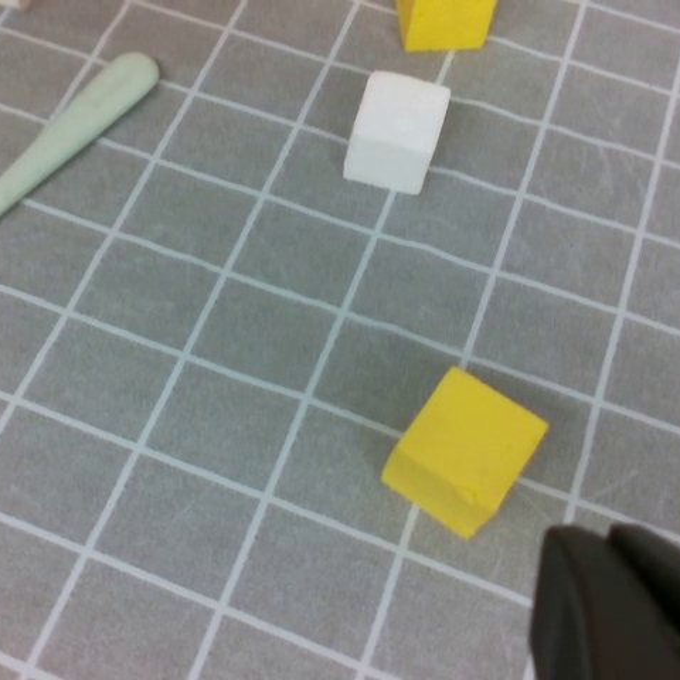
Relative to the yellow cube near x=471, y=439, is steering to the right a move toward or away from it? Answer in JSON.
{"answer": "toward"}
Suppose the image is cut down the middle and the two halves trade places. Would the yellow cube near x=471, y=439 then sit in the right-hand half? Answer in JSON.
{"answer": "no"}
